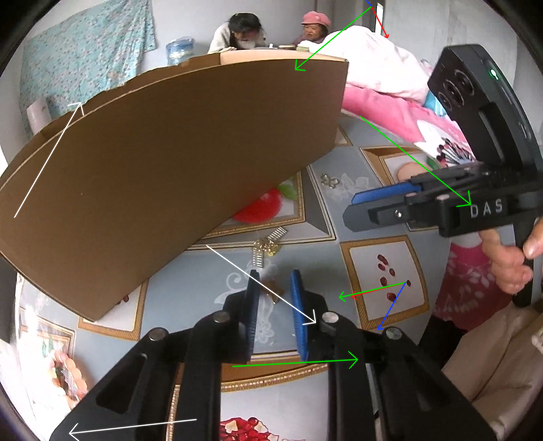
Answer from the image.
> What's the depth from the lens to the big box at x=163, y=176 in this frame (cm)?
9.3
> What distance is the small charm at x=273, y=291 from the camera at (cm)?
12.4
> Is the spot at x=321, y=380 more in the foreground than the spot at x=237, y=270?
Yes.
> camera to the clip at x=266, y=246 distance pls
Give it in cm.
14.5
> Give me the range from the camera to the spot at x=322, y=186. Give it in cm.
18.6
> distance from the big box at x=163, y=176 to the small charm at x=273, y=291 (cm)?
9.1
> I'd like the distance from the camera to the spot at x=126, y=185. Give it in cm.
7.9
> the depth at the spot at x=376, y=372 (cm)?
4.9
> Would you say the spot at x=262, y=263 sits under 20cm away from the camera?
Yes.
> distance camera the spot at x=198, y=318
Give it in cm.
11.2
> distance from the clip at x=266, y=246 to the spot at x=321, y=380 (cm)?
9.5
